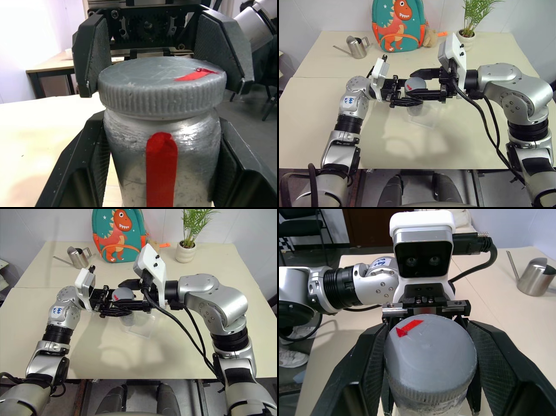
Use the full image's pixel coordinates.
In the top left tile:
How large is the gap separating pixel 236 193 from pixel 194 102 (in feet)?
0.118

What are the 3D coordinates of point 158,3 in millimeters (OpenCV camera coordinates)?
(13, -64, 112)

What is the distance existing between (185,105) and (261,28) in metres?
0.268

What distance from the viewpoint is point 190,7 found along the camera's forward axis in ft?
0.367

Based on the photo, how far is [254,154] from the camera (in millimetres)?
62

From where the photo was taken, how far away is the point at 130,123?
0.200 feet

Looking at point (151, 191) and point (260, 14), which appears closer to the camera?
point (151, 191)

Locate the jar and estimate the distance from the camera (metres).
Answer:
(161, 170), 0.060 metres

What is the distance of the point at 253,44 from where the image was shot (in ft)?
0.844

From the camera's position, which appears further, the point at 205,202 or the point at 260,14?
the point at 260,14

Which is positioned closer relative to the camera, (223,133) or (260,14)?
(223,133)

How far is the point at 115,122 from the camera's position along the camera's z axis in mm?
65

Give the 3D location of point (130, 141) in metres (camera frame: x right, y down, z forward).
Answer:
(-0.003, 0.013, 0.061)

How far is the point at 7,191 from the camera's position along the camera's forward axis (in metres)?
0.288

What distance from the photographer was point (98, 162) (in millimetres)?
68

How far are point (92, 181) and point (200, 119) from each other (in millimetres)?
44

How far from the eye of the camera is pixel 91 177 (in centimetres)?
6.2

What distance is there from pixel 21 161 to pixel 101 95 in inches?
15.00
